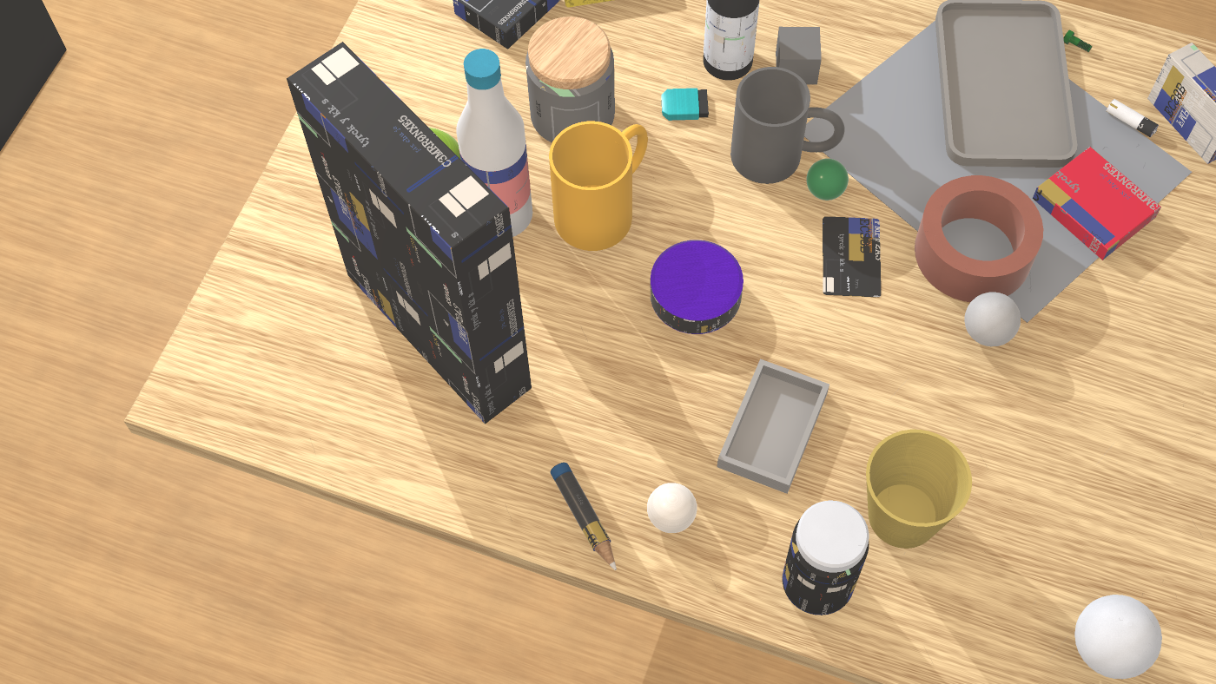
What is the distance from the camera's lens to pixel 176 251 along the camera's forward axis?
226.3 centimetres

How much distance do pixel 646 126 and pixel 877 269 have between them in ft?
0.89

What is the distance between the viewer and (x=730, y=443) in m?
1.39

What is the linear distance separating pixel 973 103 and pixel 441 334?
0.60 meters

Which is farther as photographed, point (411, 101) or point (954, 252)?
point (411, 101)

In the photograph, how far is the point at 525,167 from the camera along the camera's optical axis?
1.44 m

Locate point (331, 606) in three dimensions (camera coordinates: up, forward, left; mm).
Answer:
(-336, 2013, 351)

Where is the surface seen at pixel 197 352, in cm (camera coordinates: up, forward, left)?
(-1.0, 145.6, 37.7)

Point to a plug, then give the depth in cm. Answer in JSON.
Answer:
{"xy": [684, 104], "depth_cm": 156.6}

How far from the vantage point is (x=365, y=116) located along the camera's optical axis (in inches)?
47.47

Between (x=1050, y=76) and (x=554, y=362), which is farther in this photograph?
(x=1050, y=76)

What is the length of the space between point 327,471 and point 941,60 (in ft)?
2.38

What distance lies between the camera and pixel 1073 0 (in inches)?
96.63

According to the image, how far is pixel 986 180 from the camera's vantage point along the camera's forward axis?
147.5cm

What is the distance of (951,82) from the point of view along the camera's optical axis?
5.192 ft

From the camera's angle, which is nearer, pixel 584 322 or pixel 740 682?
pixel 584 322

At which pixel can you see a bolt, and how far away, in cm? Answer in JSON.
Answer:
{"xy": [1076, 41], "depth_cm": 159.8}

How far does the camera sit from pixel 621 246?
4.932 feet

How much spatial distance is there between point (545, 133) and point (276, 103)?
95.7 cm
